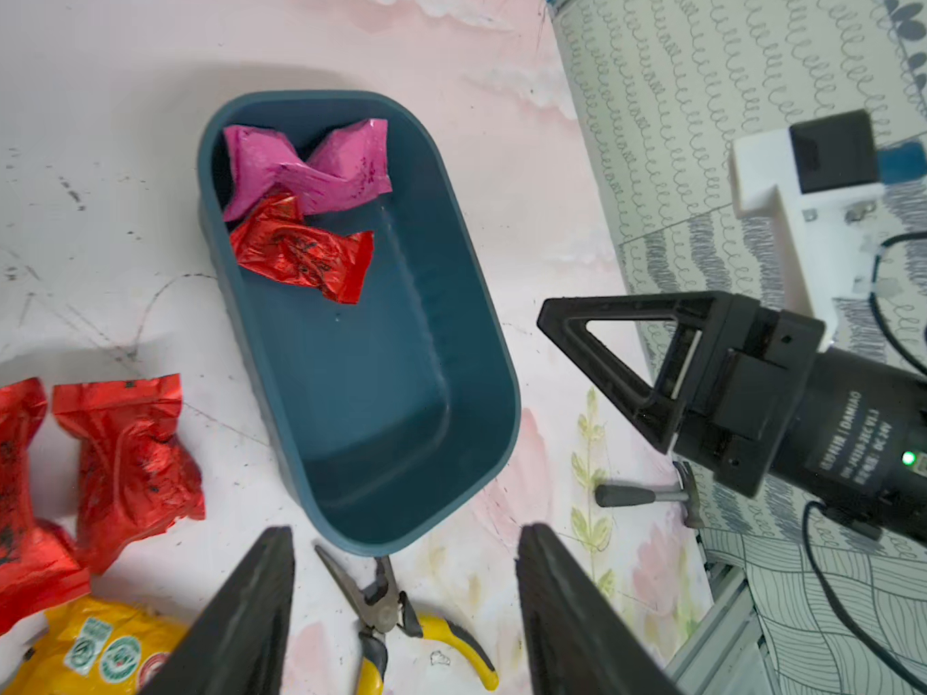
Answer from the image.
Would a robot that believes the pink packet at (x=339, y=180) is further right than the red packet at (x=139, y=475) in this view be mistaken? No
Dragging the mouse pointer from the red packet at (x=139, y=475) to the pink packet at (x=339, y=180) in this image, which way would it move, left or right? Right
